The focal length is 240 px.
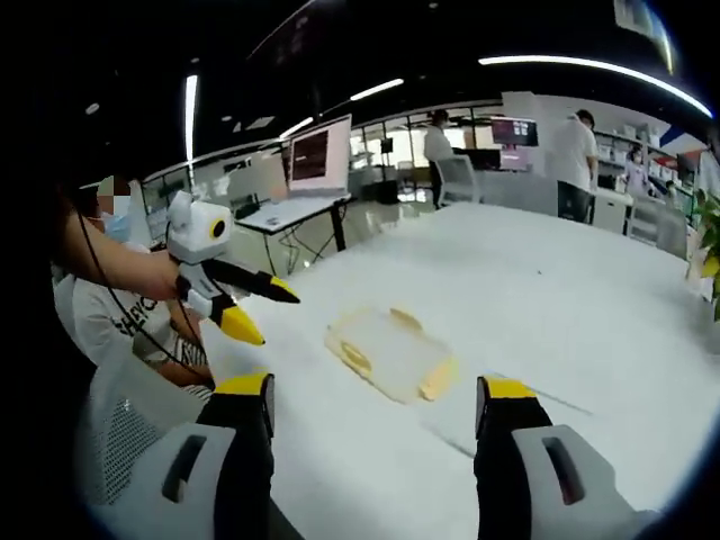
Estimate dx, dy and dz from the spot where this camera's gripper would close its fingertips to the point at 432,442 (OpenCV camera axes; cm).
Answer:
(5.2, 11.3, 6.2)

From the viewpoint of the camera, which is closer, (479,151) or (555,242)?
(555,242)

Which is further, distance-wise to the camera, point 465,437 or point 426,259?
point 426,259

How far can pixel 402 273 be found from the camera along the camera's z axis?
51.4cm

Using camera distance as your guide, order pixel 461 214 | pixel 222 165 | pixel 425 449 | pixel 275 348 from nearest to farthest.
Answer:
pixel 425 449
pixel 275 348
pixel 461 214
pixel 222 165

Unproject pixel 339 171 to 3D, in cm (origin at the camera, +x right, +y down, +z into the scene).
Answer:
(-8.7, -30.1, 65.0)

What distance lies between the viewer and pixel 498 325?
12.65 inches

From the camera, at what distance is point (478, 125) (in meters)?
4.027

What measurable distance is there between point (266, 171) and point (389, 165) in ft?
8.891

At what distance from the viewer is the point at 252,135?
165.63 inches

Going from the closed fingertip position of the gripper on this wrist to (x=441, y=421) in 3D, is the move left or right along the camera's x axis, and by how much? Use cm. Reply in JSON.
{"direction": "right", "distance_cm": 6.5}

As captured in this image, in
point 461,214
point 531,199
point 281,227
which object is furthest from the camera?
point 531,199

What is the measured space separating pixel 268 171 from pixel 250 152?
0.657 m

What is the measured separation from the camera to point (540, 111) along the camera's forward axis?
2.947 m

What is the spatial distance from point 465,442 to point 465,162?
225.5cm

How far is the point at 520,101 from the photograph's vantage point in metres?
3.199

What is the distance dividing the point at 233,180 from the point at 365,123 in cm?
325.9

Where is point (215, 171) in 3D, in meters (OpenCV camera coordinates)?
(-3.252, -2.179, 3.955)

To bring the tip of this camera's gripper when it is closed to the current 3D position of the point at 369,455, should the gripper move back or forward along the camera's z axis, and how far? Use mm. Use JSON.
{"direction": "forward", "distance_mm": 60}

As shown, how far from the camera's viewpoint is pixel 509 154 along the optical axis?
2.643m

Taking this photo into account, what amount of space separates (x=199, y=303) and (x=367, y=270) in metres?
0.389

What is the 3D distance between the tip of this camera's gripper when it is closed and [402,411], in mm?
142

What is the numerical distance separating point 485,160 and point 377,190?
2.410m

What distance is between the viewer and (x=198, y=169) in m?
3.758

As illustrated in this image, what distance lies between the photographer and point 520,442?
0.045 metres

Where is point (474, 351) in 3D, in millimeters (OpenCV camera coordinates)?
(142, 104, 289)

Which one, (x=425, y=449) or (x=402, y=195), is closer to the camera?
(x=425, y=449)
